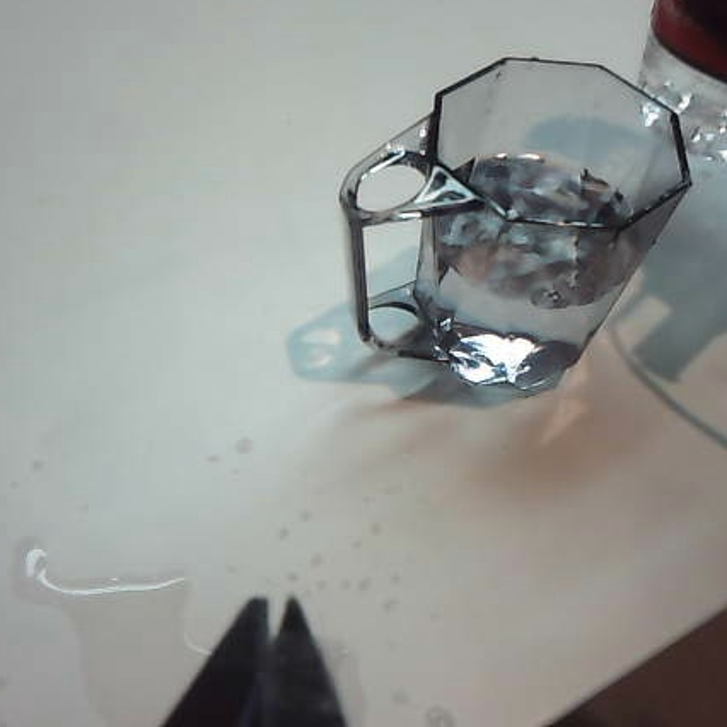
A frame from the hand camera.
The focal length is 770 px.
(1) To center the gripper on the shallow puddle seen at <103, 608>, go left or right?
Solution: Hmm, left.
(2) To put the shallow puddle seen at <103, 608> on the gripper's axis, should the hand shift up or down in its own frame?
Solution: The gripper should go down.
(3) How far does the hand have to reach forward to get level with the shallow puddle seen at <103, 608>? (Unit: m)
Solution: About 0.110 metres along the axis.
